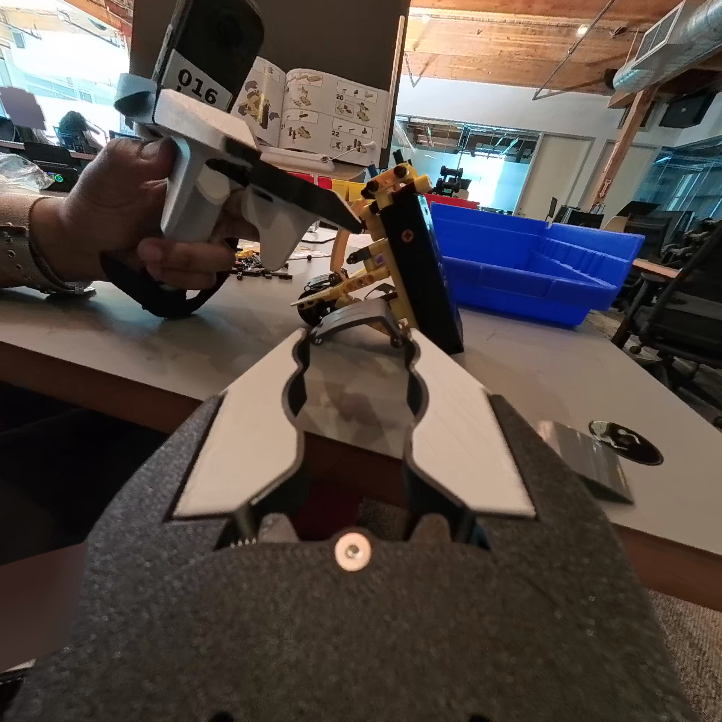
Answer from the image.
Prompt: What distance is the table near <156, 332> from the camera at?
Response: 205 millimetres

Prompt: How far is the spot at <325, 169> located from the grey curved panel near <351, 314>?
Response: 510 millimetres

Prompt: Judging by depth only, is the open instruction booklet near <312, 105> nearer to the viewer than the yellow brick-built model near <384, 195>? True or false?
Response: False

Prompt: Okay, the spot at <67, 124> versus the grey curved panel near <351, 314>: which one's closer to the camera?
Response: The grey curved panel near <351, 314>

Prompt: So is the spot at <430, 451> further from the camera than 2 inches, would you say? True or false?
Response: True

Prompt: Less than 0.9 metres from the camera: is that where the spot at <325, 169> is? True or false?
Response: True

